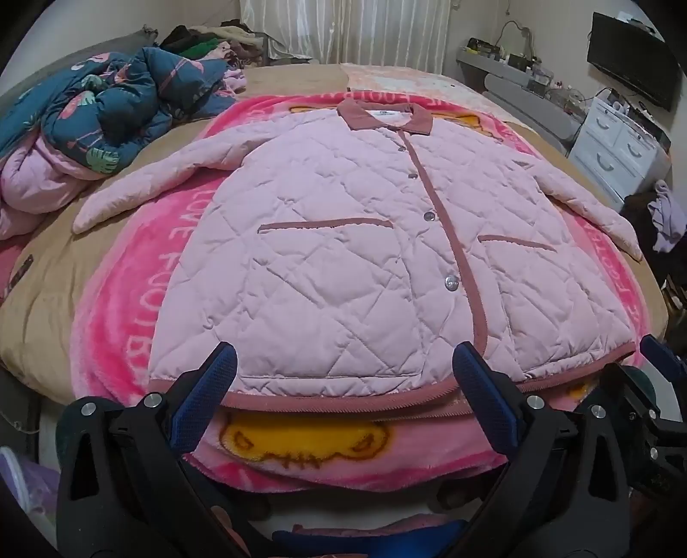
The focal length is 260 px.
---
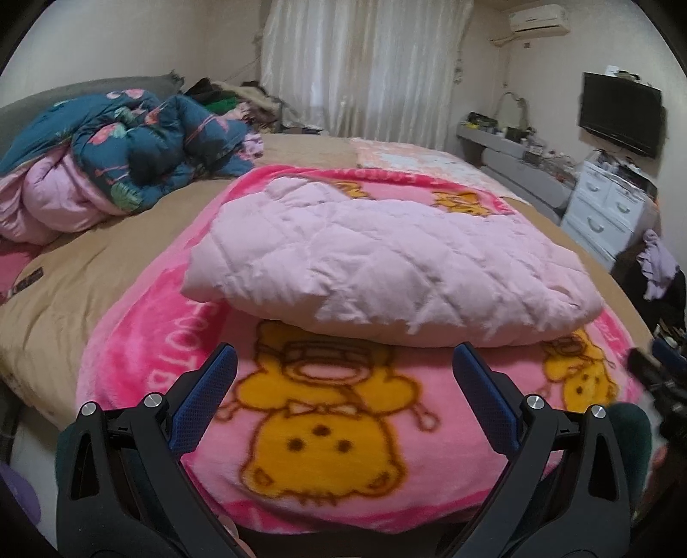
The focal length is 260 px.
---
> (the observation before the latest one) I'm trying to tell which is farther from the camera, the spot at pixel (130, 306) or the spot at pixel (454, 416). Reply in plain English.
That would be the spot at pixel (130, 306).
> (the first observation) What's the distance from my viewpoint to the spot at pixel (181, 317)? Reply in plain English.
That's 20.4 centimeters.
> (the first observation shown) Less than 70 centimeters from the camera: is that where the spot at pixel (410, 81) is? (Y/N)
N
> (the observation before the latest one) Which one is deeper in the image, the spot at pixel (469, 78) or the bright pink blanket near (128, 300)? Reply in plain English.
That would be the spot at pixel (469, 78).
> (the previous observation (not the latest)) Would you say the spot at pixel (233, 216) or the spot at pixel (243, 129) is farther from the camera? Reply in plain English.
My answer is the spot at pixel (243, 129).
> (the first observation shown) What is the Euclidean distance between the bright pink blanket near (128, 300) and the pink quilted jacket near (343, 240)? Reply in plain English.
I get 26.7 centimeters.
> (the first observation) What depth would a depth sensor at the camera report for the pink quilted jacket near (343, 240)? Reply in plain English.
Estimated at 25.7 centimeters.
